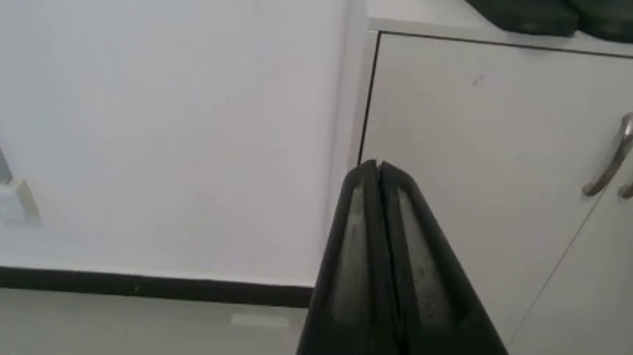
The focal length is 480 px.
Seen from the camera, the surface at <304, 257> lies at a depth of 84 centimeters.
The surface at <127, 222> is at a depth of 80 centimeters.
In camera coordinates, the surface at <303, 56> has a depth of 61 centimeters.
